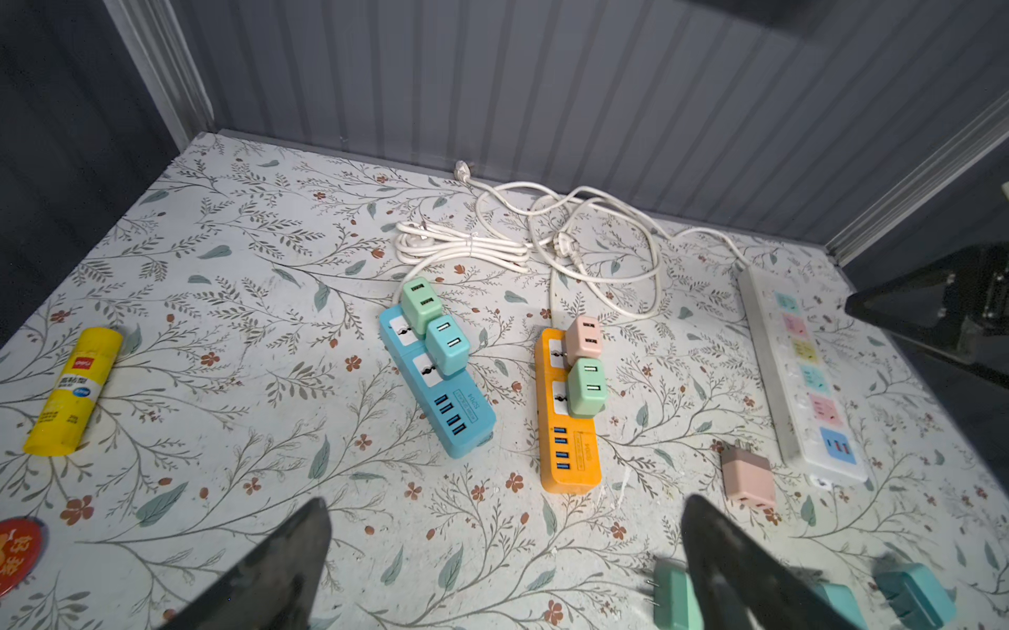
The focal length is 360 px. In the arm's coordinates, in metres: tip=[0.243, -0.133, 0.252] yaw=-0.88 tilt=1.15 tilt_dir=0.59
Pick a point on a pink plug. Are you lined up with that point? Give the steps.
Pink plug: at (583, 339)
Where the gripper would land if lowered vertically: (437, 586)
Offset right in the image: about 0.119 m
Offset up in the image: about 0.183 m
Image right, in the arm's axes = (cos(yaw), sin(yaw)) = (cos(-0.88), sin(-0.88)) = (0.637, -0.771)
Image up, in the arm's axes = (-sin(yaw), cos(yaw)) = (0.771, 0.637)
Move = offset right * image right + offset up * image up = 0.119 * (0.637, -0.771) + 0.183 * (0.771, 0.637) = (0.217, 0.025) m
Target = tip + move = (0.243, -0.133) + (0.217, 0.025) = (0.460, -0.108) m
Length of the move = sqrt(0.217^2 + 0.025^2) = 0.218 m
Lined up (within 0.02 m)? 0.218 >= 0.02, so no
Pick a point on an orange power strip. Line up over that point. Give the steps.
Orange power strip: at (569, 447)
Where the gripper would land if lowered vertically: (437, 586)
Offset right in the image: about 0.110 m
Offset up in the image: about 0.099 m
Image right, in the arm's axes = (cos(yaw), sin(yaw)) = (cos(-0.88), sin(-0.88)) = (0.637, -0.771)
Image up, in the arm's axes = (-sin(yaw), cos(yaw)) = (0.771, 0.637)
Move = offset right * image right + offset up * image up = 0.110 * (0.637, -0.771) + 0.099 * (0.771, 0.637) = (0.146, -0.022) m
Target = tip + move = (0.243, -0.133) + (0.146, -0.022) = (0.389, -0.155) m
Length of the move = sqrt(0.146^2 + (-0.022)^2) = 0.148 m
Lined up before the move (within 0.02 m)? 0.148 >= 0.02, so no
